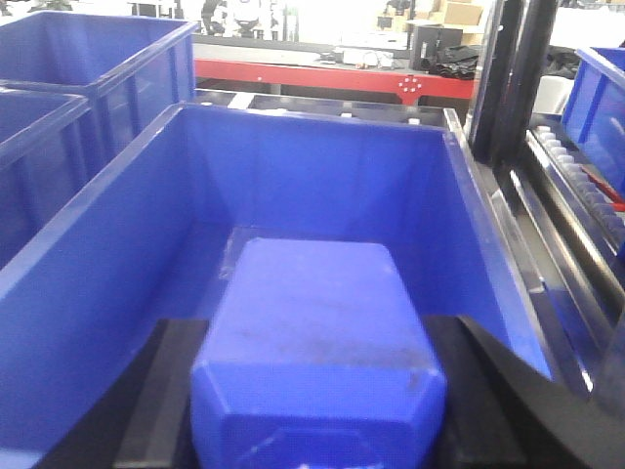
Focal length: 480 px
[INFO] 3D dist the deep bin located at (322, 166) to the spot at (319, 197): 4.5 cm
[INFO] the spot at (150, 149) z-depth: 51.0 cm
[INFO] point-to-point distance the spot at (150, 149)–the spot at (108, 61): 61.8 cm
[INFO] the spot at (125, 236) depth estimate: 46.5 cm
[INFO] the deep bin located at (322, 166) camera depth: 60.1 cm
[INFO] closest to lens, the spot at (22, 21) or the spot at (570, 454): the spot at (570, 454)
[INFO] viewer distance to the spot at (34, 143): 51.8 cm
